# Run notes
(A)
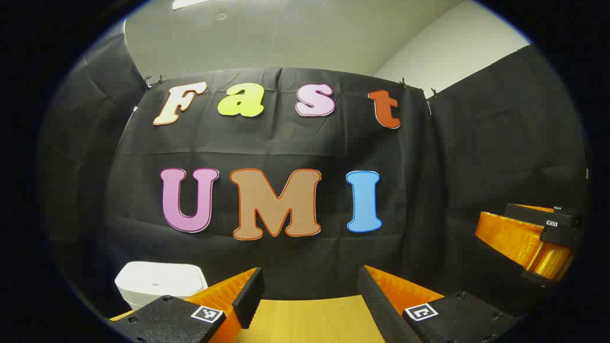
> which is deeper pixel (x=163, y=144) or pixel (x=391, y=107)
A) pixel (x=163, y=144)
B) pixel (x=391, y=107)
B) pixel (x=391, y=107)
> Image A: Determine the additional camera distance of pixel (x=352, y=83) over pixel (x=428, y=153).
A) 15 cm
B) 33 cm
A) 15 cm
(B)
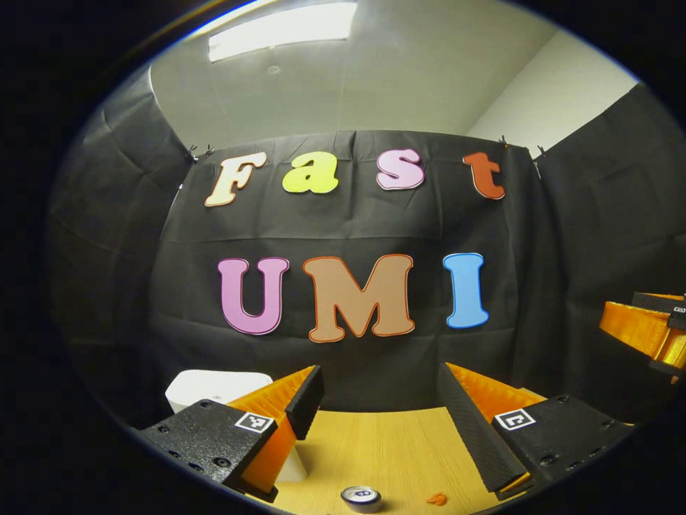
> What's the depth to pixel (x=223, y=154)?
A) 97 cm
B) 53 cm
A) 97 cm
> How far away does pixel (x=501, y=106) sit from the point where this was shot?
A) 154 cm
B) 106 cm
B) 106 cm
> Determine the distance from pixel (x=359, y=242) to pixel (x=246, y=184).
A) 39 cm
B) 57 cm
B) 57 cm
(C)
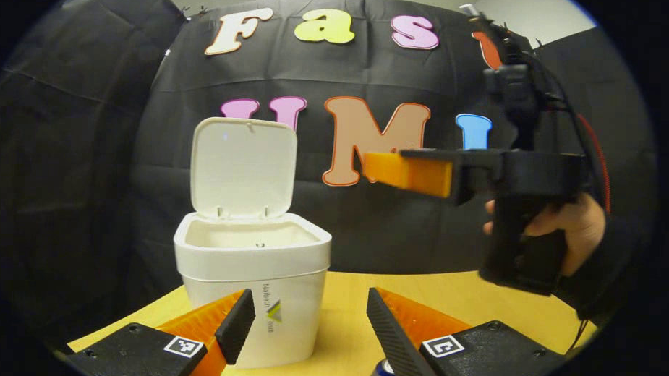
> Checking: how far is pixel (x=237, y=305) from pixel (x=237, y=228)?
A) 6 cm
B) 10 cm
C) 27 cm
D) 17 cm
C) 27 cm
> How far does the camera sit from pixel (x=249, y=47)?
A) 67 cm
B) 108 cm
A) 67 cm
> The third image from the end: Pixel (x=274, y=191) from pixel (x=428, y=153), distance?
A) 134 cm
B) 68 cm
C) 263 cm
B) 68 cm
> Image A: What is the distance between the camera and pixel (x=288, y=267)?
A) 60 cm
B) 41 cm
A) 60 cm
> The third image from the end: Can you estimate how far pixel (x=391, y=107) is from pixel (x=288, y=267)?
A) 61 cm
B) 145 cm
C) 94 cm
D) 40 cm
C) 94 cm
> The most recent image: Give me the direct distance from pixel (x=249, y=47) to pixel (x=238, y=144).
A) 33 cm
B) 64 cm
B) 64 cm
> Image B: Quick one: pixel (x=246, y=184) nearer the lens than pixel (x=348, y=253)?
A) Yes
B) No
B) No
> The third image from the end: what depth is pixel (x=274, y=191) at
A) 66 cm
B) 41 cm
A) 66 cm
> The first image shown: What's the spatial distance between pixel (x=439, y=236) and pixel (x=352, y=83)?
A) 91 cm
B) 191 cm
A) 91 cm
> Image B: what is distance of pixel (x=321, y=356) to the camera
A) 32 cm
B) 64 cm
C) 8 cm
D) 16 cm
B) 64 cm
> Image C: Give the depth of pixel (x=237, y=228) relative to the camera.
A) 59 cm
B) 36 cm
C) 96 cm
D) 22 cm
B) 36 cm
